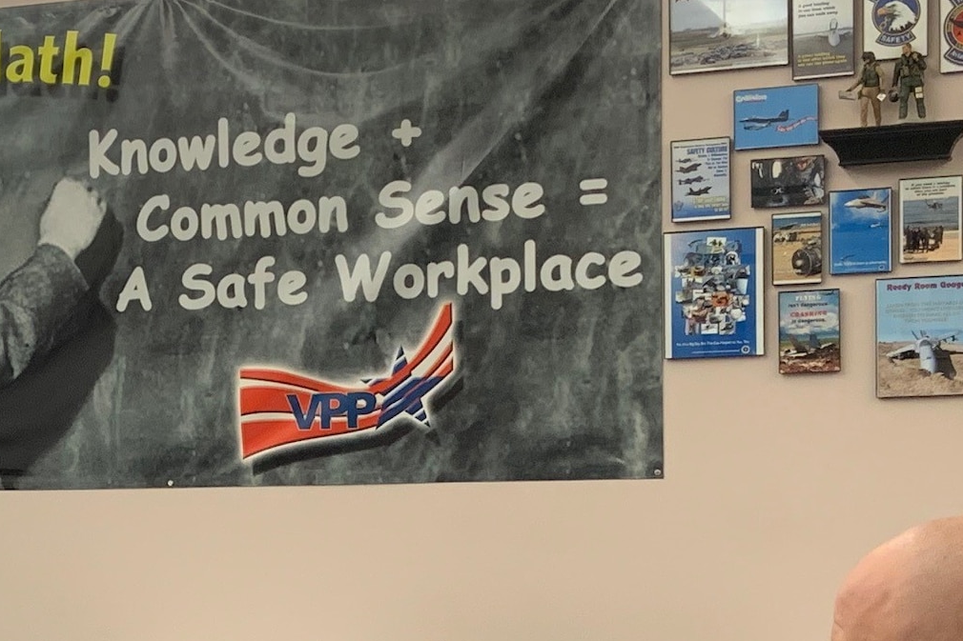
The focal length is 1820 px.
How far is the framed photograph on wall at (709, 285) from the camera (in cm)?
448.0
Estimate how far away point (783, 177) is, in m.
4.402
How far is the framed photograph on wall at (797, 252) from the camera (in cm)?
439.8
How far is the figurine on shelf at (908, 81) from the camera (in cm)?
424.2
